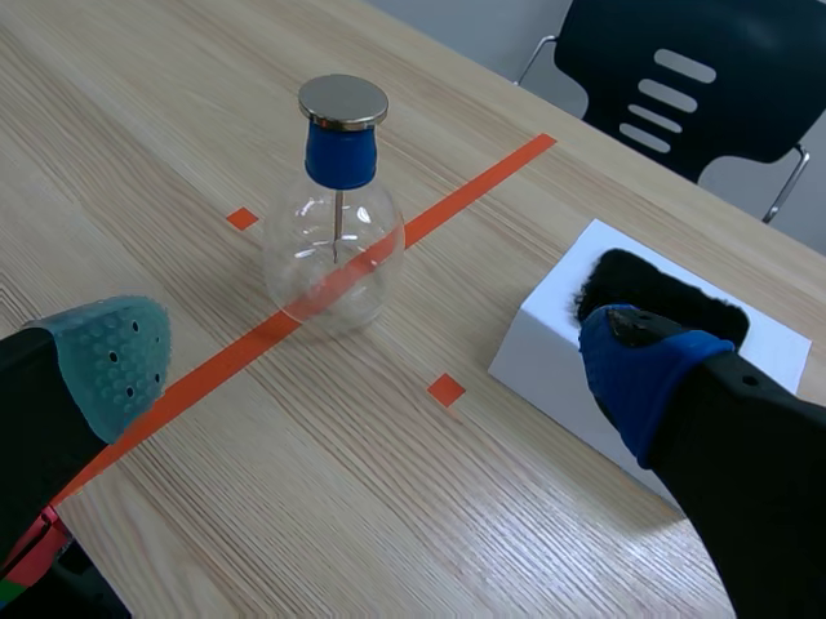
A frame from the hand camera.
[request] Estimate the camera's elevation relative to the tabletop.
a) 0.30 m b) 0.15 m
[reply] a) 0.30 m
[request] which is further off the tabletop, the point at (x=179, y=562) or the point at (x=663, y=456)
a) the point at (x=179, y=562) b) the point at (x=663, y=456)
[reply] b) the point at (x=663, y=456)
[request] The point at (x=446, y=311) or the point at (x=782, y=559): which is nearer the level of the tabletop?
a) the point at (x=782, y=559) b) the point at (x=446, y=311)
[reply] b) the point at (x=446, y=311)
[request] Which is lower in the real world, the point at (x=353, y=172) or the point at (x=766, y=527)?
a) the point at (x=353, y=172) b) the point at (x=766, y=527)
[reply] a) the point at (x=353, y=172)
